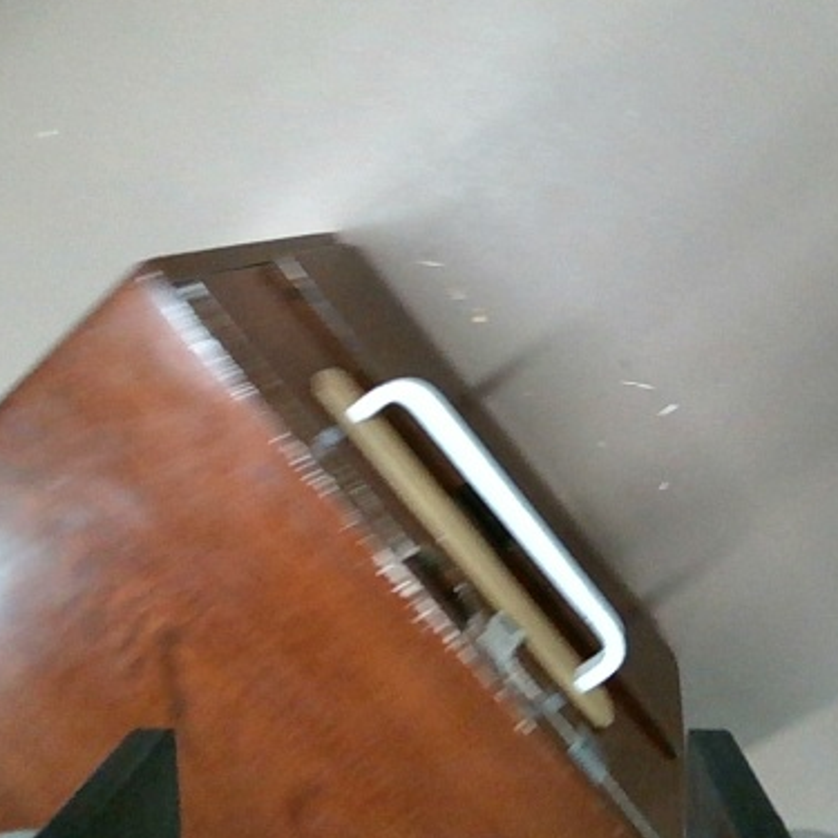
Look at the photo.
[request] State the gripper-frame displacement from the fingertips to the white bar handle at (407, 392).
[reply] Left: 0.024 m, up: 0.057 m, forward: 0.210 m.
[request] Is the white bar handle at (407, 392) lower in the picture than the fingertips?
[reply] No.
